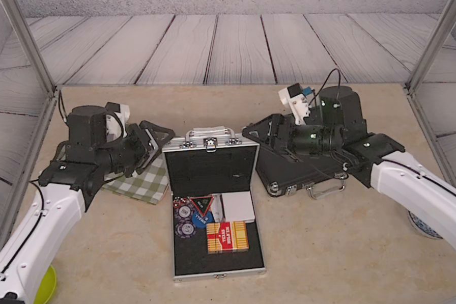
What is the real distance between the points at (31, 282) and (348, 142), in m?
0.500
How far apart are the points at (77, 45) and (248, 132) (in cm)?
67.0
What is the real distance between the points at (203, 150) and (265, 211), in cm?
27.8
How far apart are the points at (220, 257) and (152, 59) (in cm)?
62.3
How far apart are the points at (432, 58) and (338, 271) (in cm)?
70.5
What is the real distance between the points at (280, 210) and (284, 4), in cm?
55.0
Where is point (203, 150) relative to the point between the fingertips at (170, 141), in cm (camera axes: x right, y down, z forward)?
7.0, 1.8, -1.1
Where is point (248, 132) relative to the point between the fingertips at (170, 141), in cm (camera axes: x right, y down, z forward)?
15.7, -2.3, -5.5
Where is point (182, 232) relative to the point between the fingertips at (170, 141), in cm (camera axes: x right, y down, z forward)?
2.0, 21.8, 9.0
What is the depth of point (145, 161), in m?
0.721
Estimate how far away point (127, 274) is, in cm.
86.2
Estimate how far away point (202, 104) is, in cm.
118.7
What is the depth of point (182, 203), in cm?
93.7
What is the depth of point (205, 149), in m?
0.790
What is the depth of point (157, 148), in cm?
71.0
